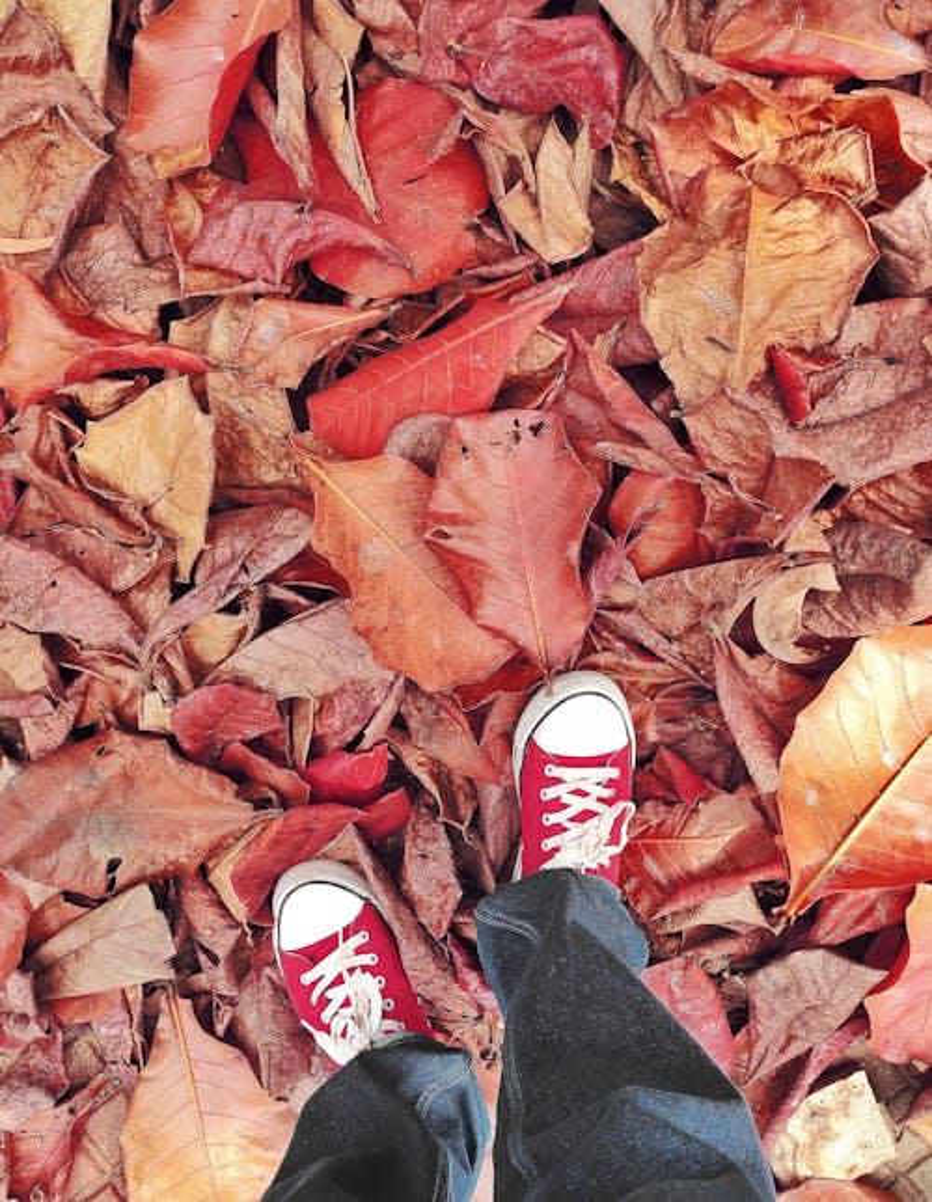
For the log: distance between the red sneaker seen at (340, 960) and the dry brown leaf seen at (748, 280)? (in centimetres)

67.9 centimetres

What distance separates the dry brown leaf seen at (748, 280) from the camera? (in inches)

47.8 inches

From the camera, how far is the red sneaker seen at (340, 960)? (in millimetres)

1376 millimetres

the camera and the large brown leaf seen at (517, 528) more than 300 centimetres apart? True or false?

false

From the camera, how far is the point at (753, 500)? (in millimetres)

1239 millimetres

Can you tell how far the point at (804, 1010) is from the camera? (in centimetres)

134.8 centimetres

